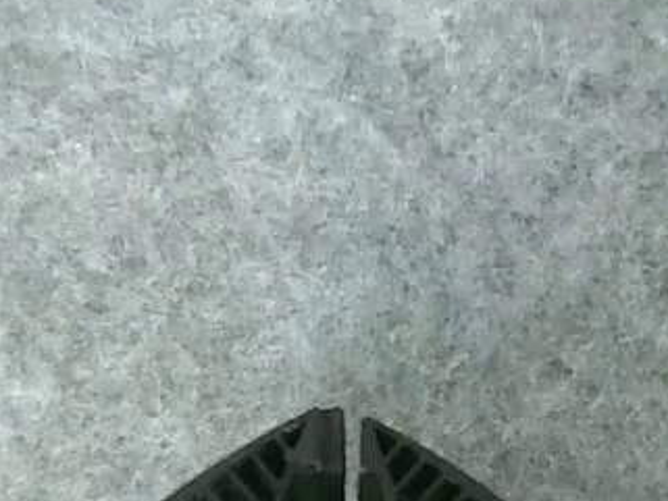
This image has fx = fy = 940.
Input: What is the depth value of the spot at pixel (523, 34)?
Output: around 5.7 in
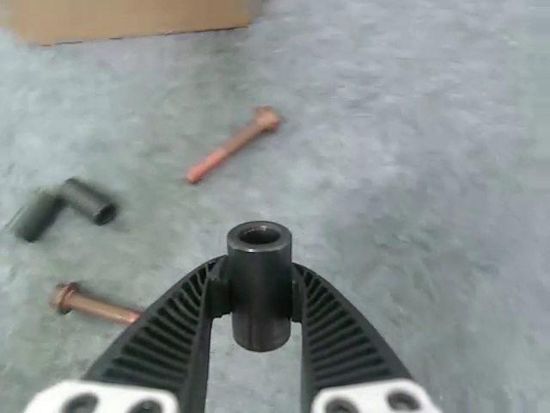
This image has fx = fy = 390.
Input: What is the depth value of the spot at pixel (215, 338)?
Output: around 9.1 in
